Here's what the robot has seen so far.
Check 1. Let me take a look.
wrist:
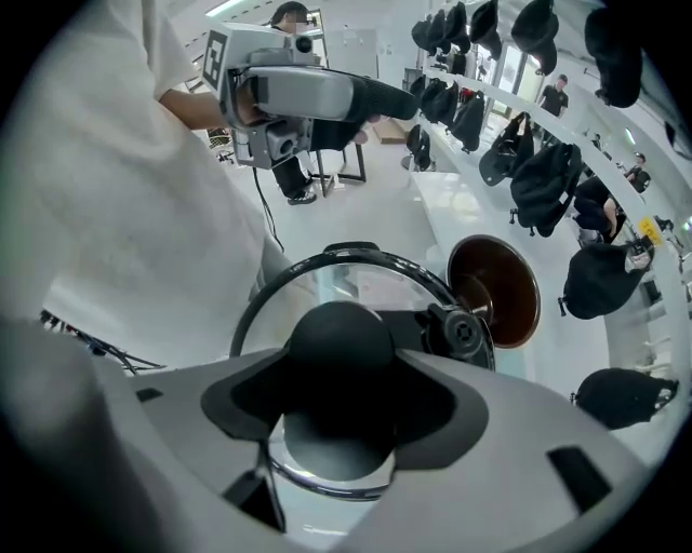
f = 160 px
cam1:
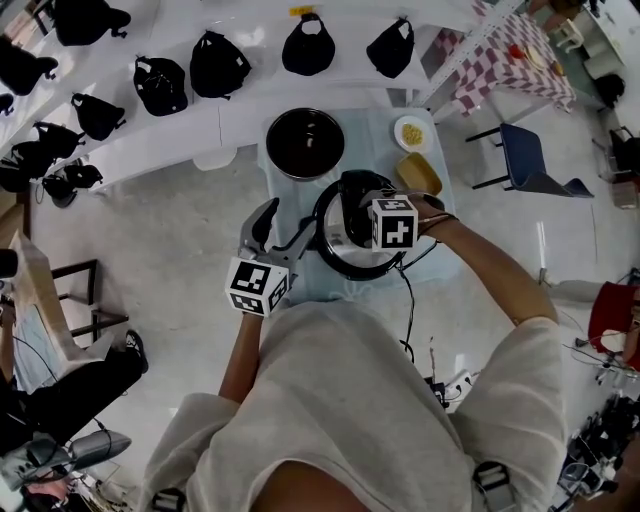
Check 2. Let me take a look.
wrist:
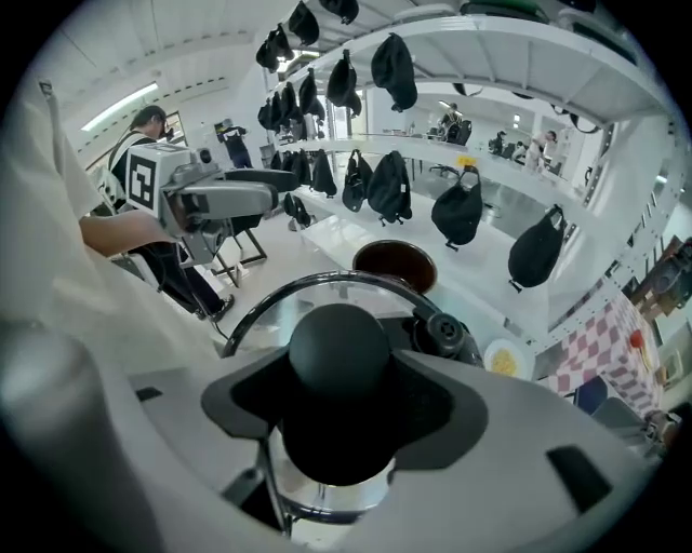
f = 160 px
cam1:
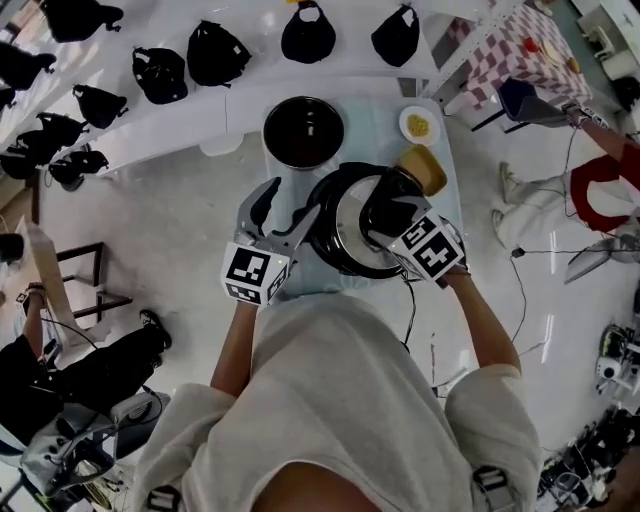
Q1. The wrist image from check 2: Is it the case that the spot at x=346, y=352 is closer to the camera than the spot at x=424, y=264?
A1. yes

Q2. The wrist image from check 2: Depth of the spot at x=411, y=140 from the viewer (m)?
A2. 0.48

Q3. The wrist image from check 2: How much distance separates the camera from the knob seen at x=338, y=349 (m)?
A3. 0.09

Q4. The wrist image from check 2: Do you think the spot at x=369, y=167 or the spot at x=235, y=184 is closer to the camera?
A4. spot at x=235, y=184

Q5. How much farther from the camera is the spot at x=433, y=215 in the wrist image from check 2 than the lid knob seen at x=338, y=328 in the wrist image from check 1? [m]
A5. 0.38

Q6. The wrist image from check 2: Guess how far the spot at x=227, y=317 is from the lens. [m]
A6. 1.15

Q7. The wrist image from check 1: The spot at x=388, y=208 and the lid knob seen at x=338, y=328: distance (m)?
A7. 1.41

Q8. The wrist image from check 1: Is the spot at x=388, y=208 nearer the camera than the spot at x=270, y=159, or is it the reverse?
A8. spot at x=270, y=159

